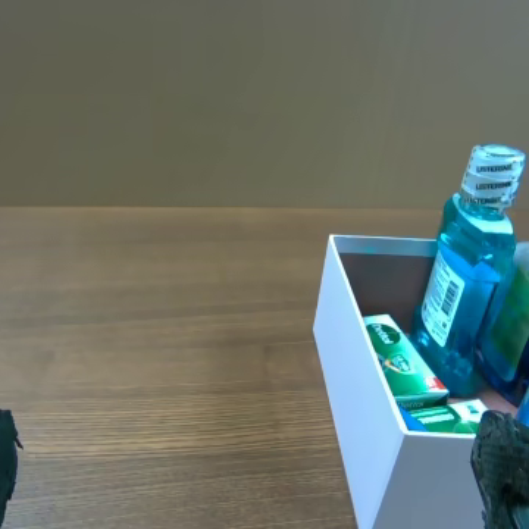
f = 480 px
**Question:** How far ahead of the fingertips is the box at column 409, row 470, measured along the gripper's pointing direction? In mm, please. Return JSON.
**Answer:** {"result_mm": 81}

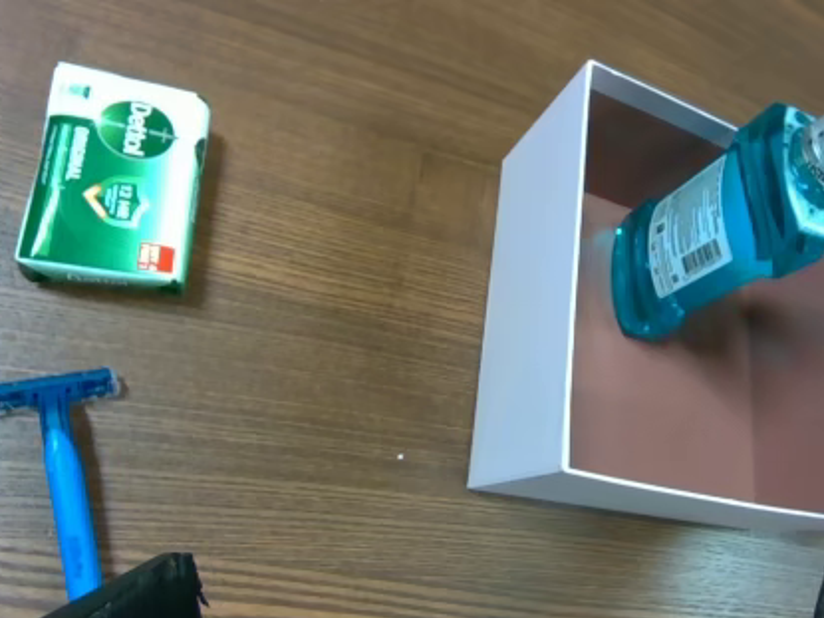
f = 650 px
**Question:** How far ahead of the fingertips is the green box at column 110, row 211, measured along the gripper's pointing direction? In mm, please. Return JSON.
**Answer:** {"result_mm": 177}

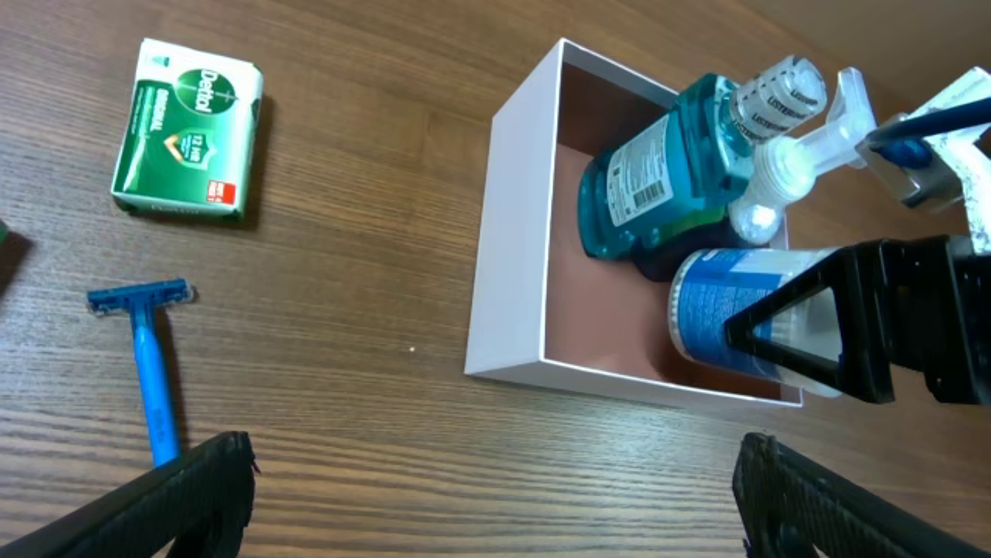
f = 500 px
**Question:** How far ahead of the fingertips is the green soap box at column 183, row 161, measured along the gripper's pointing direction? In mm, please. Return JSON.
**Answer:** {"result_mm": 175}

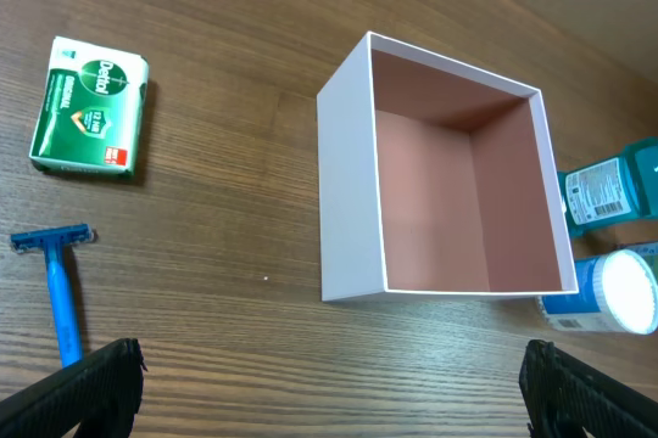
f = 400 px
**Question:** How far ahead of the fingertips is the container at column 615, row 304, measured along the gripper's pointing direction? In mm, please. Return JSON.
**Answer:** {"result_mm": 219}

